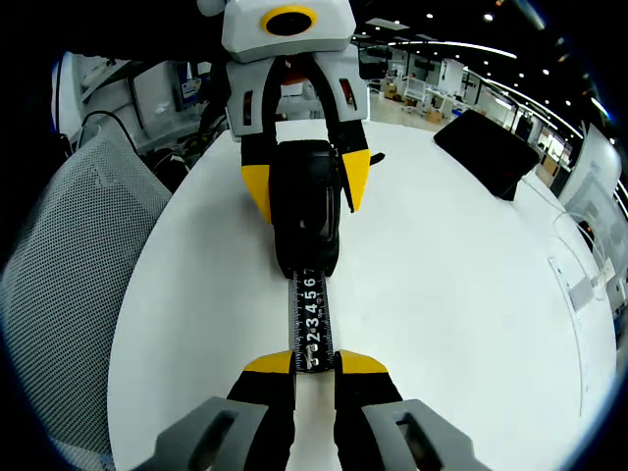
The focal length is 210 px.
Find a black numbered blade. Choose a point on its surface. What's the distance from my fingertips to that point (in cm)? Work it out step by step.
Where the fingertips would meet: at (323, 342), depth ≈ 12.5 cm
Black numbered blade: at (312, 328), depth ≈ 12.5 cm
Ahead = object depth − fingertip depth = 12.5 − 12.5 = 0.0 cm
Right of the fingertips ≈ -0.7 cm
Down from the fingertips ≈ -1.1 cm
Straight-line distance = √(ahead² + right² + down²) = √(0.0² + (-0.7)² + (-1.1)²) = 1.3 cm
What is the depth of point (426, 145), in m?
0.36
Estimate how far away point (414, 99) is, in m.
2.76
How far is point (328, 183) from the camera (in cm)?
12.1
